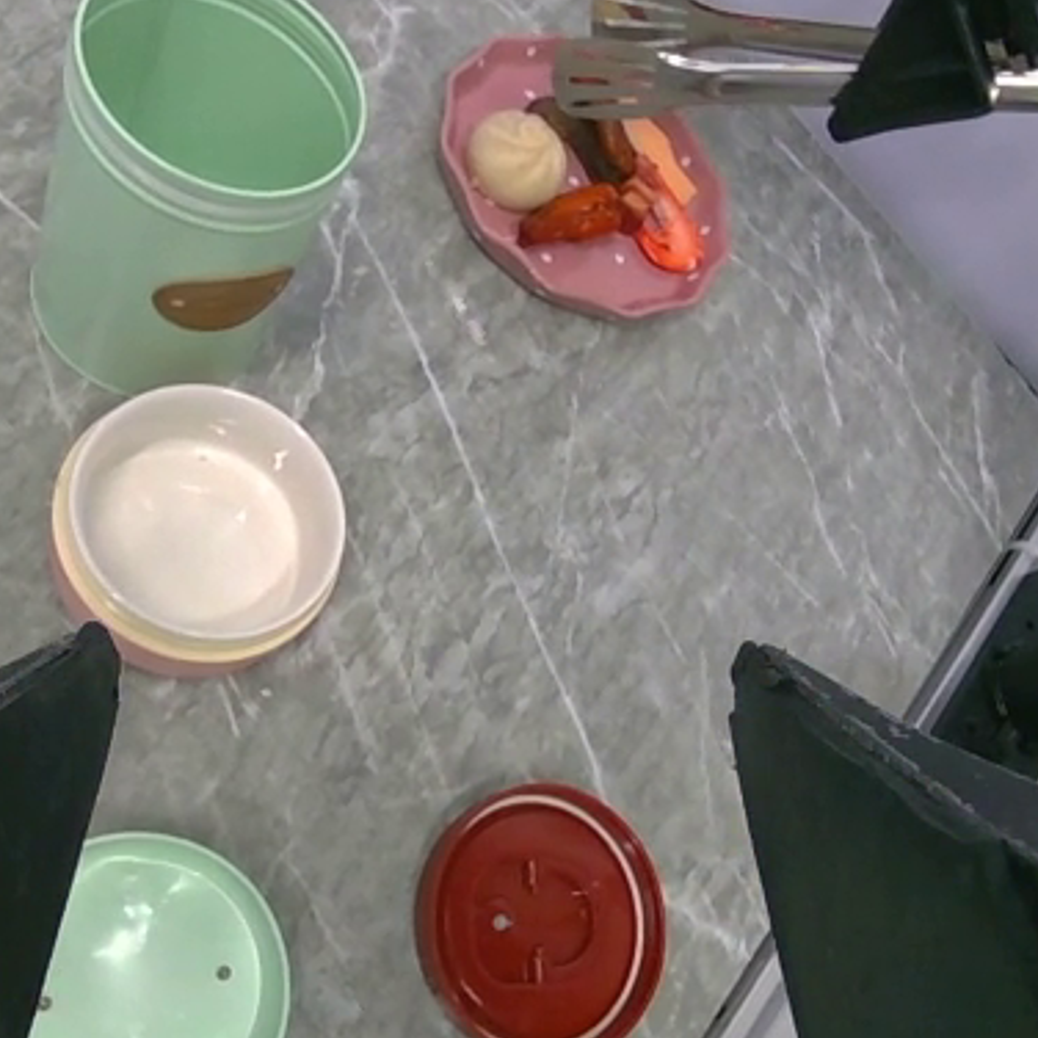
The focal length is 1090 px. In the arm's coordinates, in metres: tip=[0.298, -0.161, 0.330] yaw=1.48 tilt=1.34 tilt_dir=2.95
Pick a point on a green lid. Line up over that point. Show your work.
Green lid: pixel (164, 1014)
Spot straight below the gripper: (122, 887)
Gap right in the image: about 0.023 m
Gap up in the image: about -0.041 m
Image right, in the arm's axes = (cos(yaw), sin(yaw)) = (cos(1.48), sin(1.48)) = (0.091, 0.996)
Image up, in the arm's axes = (-sin(yaw), cos(yaw)) = (-0.996, 0.091)
Move = gap right * image right + gap up * image up = 0.023 * (0.091, 0.996) + (-0.041) * (-0.996, 0.091) = (0.043, 0.019) m
Target = tip + move = (0.298, -0.161) + (0.043, 0.019) = (0.341, -0.142) m
Length of the move = sqrt(0.043^2 + 0.019^2) = 0.047 m
Lined up already (within 0.02 m)? 0.047 >= 0.02, so no
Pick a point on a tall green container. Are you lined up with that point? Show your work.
Tall green container: pixel (211, 89)
Spot straight below the gripper: (122, 887)
Gap right in the image: about -0.020 m, ignoring height (the point only appears right of the landing spot because of the viewpoint)
Gap up in the image: about 0.305 m
Image right, in the arm's axes = (cos(yaw), sin(yaw)) = (cos(1.48), sin(1.48)) = (0.091, 0.996)
Image up, in the arm's axes = (-sin(yaw), cos(yaw)) = (-0.996, 0.091)
Move = gap right * image right + gap up * image up = -0.020 * (0.091, 0.996) + 0.305 * (-0.996, 0.091) = (-0.306, 0.008) m
Target = tip + move = (0.298, -0.161) + (-0.306, 0.008) = (-0.008, -0.153) m
Length of the move = sqrt((-0.306)^2 + 0.008^2) = 0.306 m
Lined up (within 0.02 m)? 0.306 >= 0.02, so no
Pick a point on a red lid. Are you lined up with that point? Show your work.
Red lid: pixel (542, 890)
Spot straight below the gripper: (122, 887)
Gap right in the image: about 0.185 m
Gap up in the image: about 0.014 m
Image right, in the arm's axes = (cos(yaw), sin(yaw)) = (cos(1.48), sin(1.48)) = (0.091, 0.996)
Image up, in the arm's axes = (-sin(yaw), cos(yaw)) = (-0.996, 0.091)
Move = gap right * image right + gap up * image up = 0.185 * (0.091, 0.996) + 0.014 * (-0.996, 0.091) = (0.003, 0.186) m
Target = tip + move = (0.298, -0.161) + (0.003, 0.186) = (0.301, 0.025) m
Length of the move = sqrt(0.003^2 + 0.186^2) = 0.186 m
Lined up (within 0.02 m)? 0.186 >= 0.02, so no
